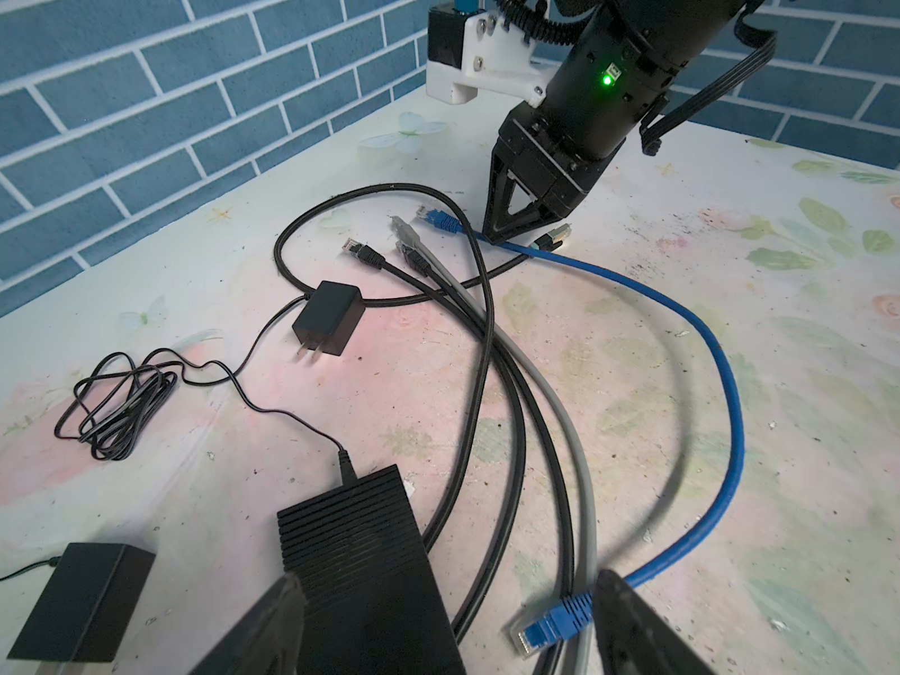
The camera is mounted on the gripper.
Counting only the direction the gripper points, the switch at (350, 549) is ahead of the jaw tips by 6.8 cm.
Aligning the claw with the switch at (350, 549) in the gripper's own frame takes 4.4 cm to the left and 6.9 cm down.
